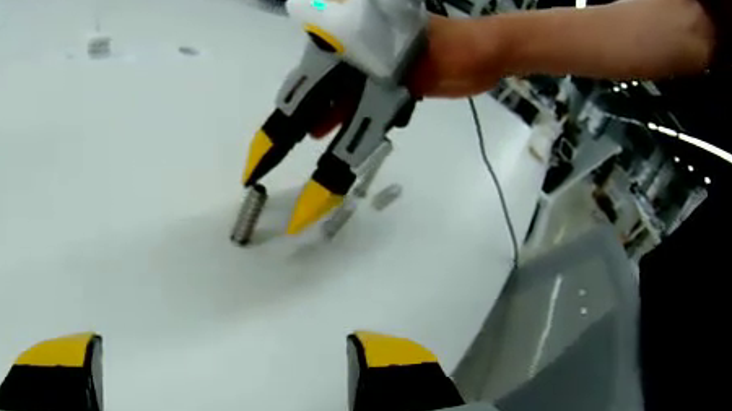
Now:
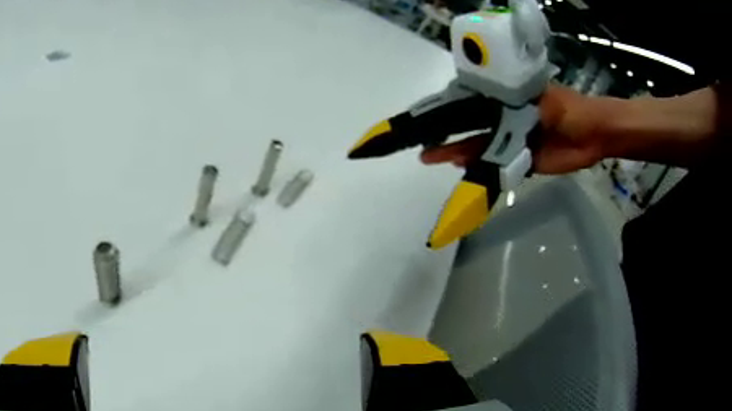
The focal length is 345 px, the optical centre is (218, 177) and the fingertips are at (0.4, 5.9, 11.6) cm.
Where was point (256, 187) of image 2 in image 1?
[355, 191]
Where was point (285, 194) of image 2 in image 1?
[377, 201]
